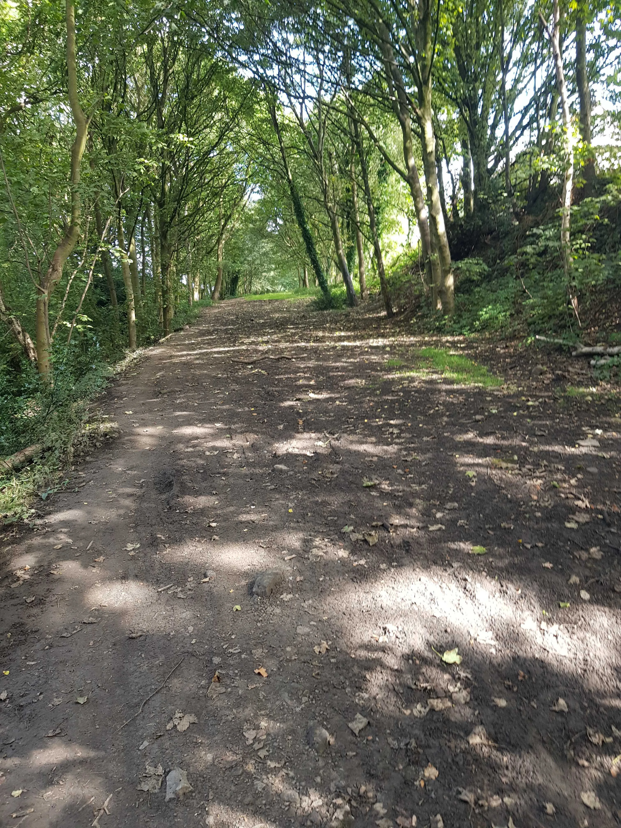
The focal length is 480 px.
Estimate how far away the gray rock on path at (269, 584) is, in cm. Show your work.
Edge pixels: (277, 569), (255, 594)
Physical size ~ 28.9 cm
Size in the image = sqrt((277 - 255)**2 + (594 - 569)**2) = 33 px
Depth = focal length * physical size / size in the image = 480 * 28.9 / 33 = 420.4 cm
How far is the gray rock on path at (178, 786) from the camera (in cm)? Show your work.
Edge pixels: (177, 767), (177, 797)
Physical size ~ 16.2 cm
Size in the image = 797 - 767 = 30 px
Depth = focal length * physical size / size in the image = 480 * 16.2 / 30 = 259.2 cm
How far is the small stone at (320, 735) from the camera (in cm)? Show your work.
Edge pixels: (309, 722), (331, 744)
Physical size ~ 18.0 cm
Size in the image = sqrt((331 - 309)**2 + (744 - 722)**2) = 31 px
Depth = focal length * physical size / size in the image = 480 * 18.0 / 31 = 278.7 cm
